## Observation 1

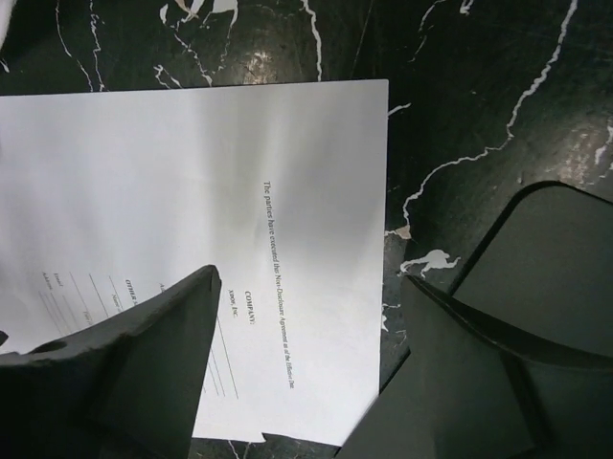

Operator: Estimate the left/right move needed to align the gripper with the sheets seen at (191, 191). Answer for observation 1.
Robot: 5.0 cm to the left
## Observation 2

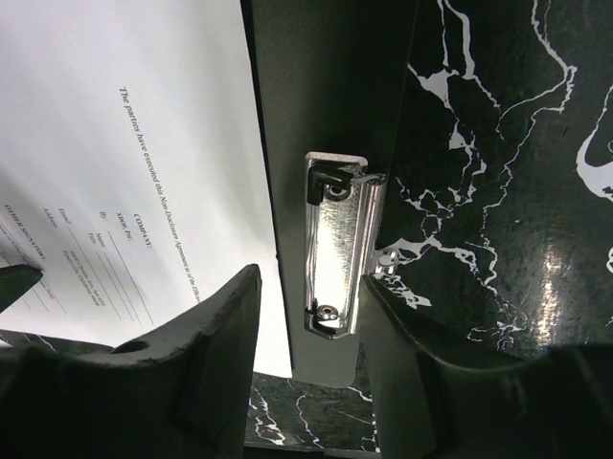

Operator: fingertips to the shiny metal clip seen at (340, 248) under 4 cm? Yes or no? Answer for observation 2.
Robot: yes
